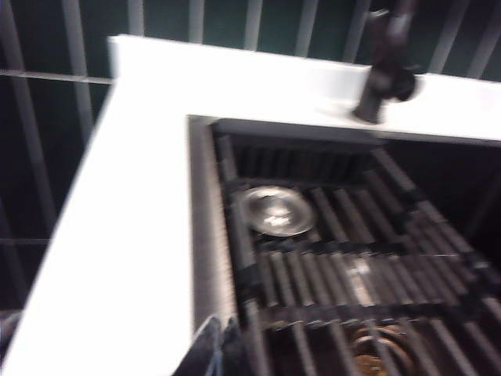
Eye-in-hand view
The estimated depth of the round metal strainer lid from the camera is 38 cm.
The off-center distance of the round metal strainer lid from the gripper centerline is 3 cm to the right.
